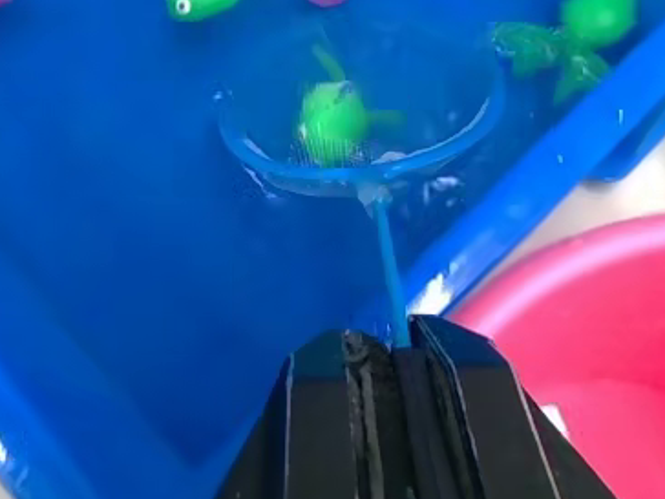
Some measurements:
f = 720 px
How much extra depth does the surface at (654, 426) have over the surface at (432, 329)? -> 92 millimeters
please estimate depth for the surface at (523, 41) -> 204 millimeters
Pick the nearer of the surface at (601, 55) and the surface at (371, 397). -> The surface at (371, 397)
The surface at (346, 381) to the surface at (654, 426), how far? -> 136 millimeters
